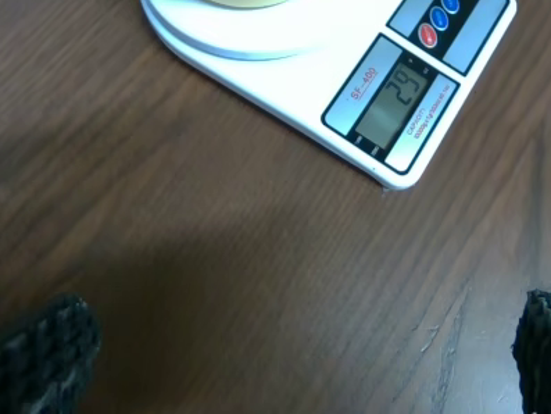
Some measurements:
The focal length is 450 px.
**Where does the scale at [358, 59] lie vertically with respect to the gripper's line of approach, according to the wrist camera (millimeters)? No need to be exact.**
The up/down offset of the scale from the tool axis, in the gripper's frame, is 13 mm up.

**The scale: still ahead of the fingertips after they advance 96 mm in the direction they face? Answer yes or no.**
yes

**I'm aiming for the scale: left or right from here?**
To bring the tool in line with the scale, nudge it right.

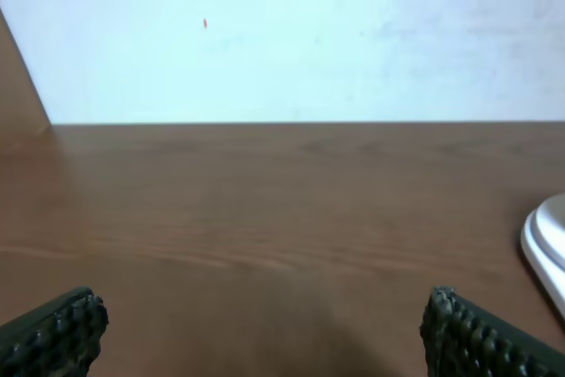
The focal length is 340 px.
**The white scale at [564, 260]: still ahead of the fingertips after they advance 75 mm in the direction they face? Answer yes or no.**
yes

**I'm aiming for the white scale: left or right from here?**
To bring the tool in line with the white scale, nudge it right.

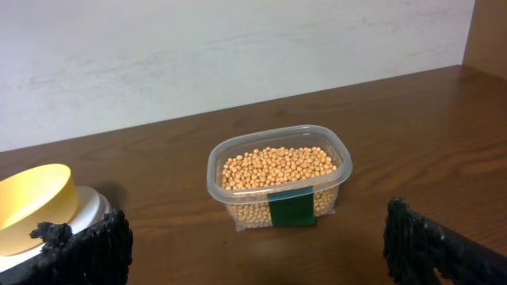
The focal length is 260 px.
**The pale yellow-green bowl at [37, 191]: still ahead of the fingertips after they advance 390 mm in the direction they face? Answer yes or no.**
no

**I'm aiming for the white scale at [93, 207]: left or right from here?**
To bring the tool in line with the white scale, nudge it left.

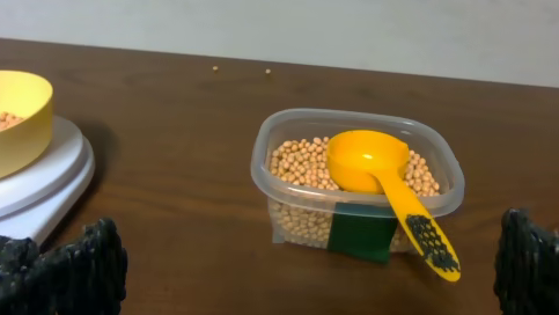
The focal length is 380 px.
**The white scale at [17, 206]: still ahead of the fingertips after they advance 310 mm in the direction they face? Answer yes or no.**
no

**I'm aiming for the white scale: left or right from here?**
To bring the tool in line with the white scale, nudge it left.

